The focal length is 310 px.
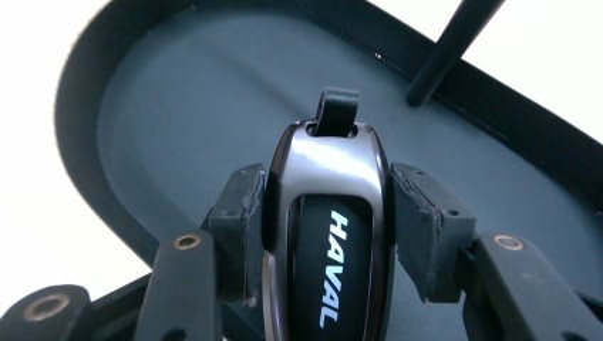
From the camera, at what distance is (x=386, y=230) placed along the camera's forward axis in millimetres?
86

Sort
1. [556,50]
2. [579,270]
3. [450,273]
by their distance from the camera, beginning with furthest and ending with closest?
[556,50] → [579,270] → [450,273]

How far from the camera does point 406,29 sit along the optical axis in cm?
14.6

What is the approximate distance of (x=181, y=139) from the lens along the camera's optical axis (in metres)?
0.16

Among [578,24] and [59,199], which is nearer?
[59,199]

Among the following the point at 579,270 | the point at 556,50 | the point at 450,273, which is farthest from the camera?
the point at 556,50

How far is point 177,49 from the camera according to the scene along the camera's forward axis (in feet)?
0.59

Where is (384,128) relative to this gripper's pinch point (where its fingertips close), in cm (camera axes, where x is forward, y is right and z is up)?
(5.1, 3.5, 2.9)

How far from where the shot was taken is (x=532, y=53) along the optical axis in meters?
0.18

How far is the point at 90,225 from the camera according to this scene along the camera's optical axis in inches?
6.03

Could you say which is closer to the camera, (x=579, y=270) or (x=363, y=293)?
(x=363, y=293)

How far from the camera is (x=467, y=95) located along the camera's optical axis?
15.5cm

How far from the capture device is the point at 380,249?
0.08 metres

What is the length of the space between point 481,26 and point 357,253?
0.09 metres

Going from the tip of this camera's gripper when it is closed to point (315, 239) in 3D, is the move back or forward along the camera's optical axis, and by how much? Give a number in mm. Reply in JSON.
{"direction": "back", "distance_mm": 29}

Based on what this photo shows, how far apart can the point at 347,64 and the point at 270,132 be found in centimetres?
5.9

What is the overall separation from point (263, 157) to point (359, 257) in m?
0.09

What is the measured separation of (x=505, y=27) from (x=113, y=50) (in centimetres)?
22.5

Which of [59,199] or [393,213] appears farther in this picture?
[59,199]

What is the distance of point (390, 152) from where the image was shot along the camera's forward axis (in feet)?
0.53

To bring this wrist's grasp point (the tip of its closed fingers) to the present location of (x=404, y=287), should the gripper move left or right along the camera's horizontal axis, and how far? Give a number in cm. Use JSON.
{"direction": "right", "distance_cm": 3.9}

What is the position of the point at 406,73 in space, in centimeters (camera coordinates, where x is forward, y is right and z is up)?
(16.9, 5.8, 5.3)

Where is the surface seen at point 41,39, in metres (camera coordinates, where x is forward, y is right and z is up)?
(0.183, -0.154, 0.078)

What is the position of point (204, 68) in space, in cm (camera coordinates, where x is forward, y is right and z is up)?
(17.5, -5.5, 5.8)

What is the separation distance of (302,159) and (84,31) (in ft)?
0.45

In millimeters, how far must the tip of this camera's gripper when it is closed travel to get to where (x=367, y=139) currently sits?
27

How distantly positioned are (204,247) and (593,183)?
17.9 centimetres
